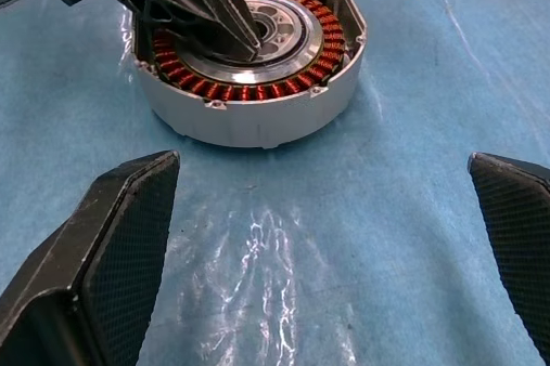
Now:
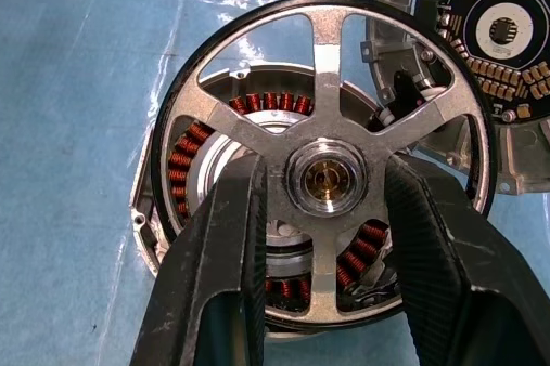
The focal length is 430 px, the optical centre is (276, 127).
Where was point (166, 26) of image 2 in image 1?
out of view
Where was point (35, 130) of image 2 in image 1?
[26, 66]
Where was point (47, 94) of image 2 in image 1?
[30, 43]
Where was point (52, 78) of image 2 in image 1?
[32, 32]
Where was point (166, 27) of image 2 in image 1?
out of view
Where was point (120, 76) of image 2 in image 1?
[93, 20]
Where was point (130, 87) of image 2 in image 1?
[104, 25]
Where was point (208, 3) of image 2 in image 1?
out of view
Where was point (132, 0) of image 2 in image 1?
out of view
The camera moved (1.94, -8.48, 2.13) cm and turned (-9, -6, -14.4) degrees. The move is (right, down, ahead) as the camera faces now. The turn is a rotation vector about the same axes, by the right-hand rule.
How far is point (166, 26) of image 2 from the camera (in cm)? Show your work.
In image 1: out of view, so can't triangulate
Estimated depth ≈ 20.9 cm
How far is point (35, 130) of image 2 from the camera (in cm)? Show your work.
In image 1: (26, 66)
Lens distortion: small
With the camera's turn undone = (26, 66) rotated by (9, 6, 14.4) degrees = (104, -55)
Disparity in y = -55 - 130 = -185 px
Pixels from centre = -55 - 127 = -182 px
Depth = (focal length × move down - pixels from centre × move ahead) / disparity = (430 × (-8.48) - (-182) × 2.13) / (-185) = (-3646.4 - (-387.66)) / (-185) = -3258.74 / (-185) = 17.6 cm
